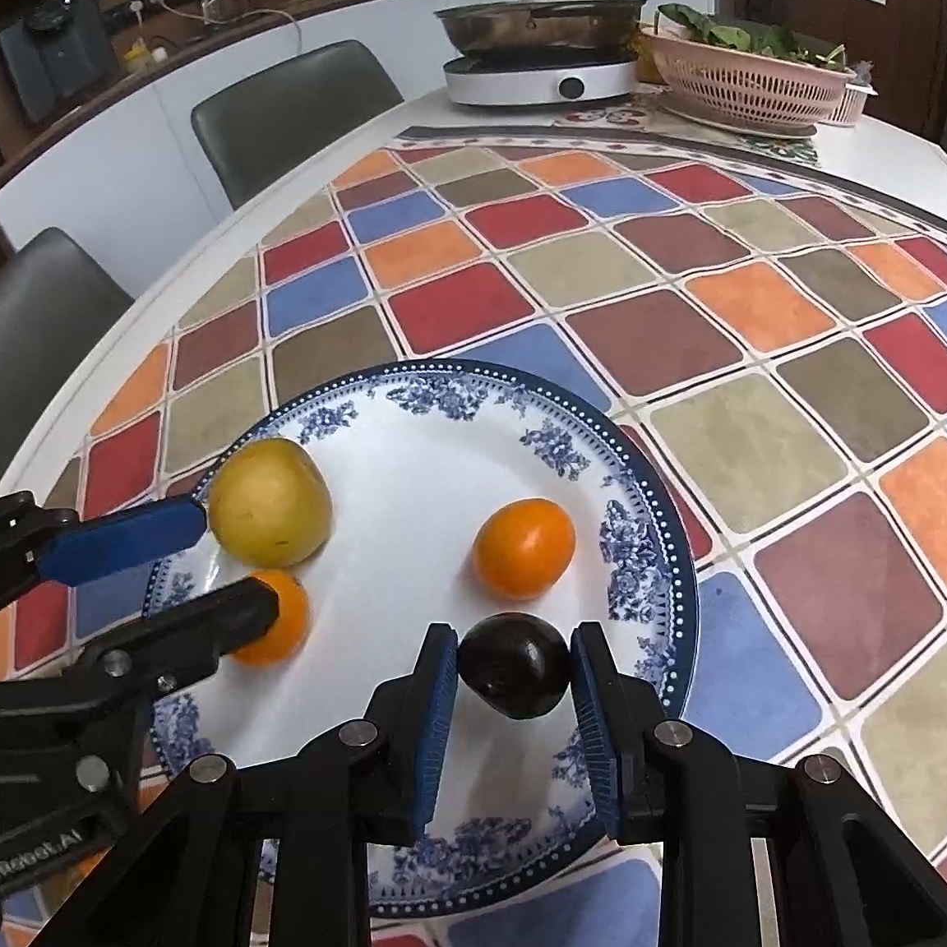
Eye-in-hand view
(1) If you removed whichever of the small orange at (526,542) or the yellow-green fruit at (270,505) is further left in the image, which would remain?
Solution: the small orange
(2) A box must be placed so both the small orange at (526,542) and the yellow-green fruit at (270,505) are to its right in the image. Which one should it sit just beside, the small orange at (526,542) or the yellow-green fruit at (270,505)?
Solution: the yellow-green fruit
